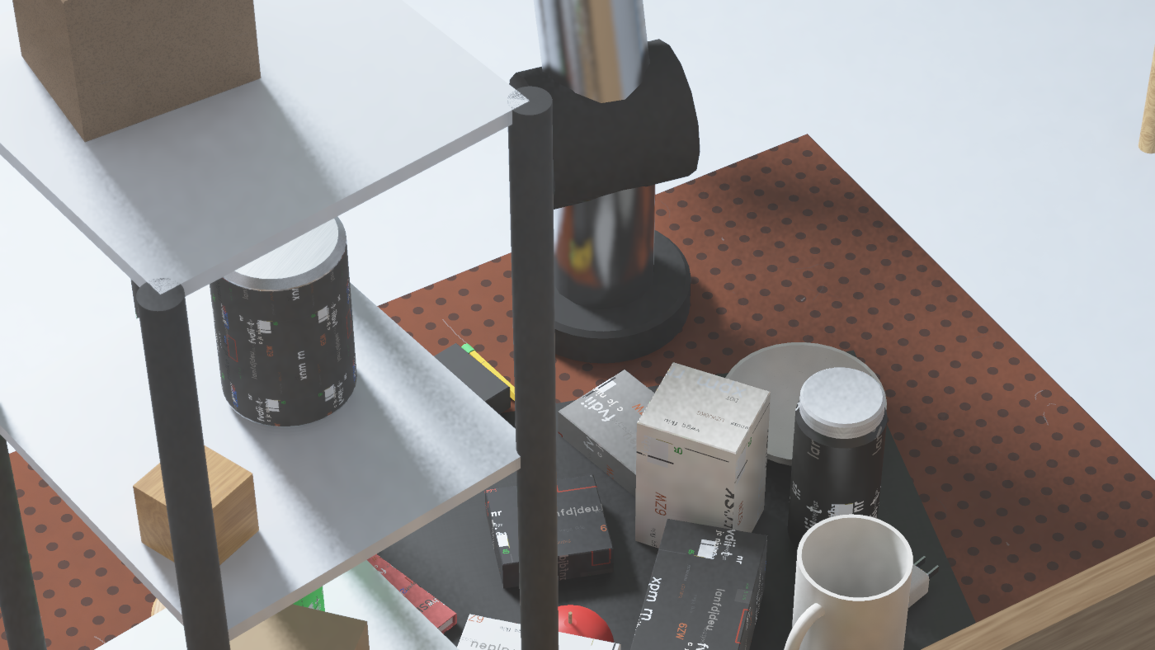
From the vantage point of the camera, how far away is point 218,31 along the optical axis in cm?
143.7

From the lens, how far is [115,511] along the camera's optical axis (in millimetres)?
1594

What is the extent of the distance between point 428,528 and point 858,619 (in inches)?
13.87

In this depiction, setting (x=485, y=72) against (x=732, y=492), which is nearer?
(x=485, y=72)

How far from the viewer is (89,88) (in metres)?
1.417

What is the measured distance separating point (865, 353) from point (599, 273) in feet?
0.729

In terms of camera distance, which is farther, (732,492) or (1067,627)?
(732,492)

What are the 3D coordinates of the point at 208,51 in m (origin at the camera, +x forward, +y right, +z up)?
(1.442, -0.176, 0.130)

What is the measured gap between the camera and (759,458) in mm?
2197

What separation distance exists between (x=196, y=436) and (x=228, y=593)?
0.525ft

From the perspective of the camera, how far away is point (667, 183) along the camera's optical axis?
3.786 m

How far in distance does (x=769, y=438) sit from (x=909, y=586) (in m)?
0.248

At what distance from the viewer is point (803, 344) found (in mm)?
2338

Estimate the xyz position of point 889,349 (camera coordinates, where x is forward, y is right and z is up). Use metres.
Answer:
(2.383, 0.246, -0.019)

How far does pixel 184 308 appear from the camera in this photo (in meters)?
1.364

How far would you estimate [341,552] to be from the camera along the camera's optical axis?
157.2 cm

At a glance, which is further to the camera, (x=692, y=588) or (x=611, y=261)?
(x=611, y=261)
